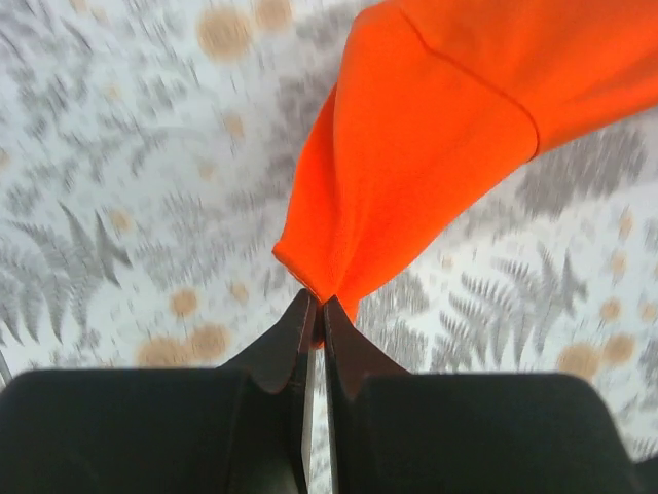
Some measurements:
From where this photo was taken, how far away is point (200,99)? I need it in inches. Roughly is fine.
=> 12 inches
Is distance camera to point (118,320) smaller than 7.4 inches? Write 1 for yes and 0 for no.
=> 0
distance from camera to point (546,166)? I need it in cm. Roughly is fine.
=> 33 centimeters
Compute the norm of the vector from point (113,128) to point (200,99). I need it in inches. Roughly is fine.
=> 3 inches
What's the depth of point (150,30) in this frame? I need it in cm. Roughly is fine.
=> 30 centimeters
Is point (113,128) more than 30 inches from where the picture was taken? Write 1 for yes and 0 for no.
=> 0
